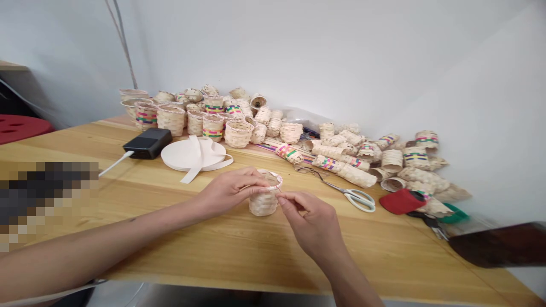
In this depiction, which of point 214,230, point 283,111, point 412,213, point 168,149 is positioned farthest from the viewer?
point 283,111

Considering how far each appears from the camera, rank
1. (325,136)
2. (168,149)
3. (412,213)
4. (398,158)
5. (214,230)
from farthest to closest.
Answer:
(325,136), (398,158), (412,213), (168,149), (214,230)

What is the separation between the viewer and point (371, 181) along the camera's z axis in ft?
1.428

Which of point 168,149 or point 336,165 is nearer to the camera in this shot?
point 168,149

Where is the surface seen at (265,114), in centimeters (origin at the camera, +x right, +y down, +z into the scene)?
(-2.4, -22.3, 57.0)

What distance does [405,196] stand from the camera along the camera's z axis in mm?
371

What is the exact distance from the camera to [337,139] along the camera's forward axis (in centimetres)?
55.2

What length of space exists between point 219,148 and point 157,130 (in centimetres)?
19.1

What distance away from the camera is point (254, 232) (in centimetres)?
25.7

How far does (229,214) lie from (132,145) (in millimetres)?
315

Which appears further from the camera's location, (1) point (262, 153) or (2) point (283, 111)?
(2) point (283, 111)

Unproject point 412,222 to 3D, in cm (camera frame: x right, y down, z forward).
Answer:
(40.0, 25.7, 38.4)

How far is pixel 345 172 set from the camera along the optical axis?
457mm

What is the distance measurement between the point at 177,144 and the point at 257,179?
0.324 m

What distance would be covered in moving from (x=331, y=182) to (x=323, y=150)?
15.4 centimetres

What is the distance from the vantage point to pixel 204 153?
15.24 inches

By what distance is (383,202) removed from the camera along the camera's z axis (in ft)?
1.345

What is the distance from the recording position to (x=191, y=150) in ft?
1.234

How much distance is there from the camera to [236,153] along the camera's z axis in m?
0.473

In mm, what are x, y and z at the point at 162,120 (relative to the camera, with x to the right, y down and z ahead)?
(-327, -136, 404)

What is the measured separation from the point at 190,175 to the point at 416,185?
2.150ft

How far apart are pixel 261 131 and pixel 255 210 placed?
0.371 metres
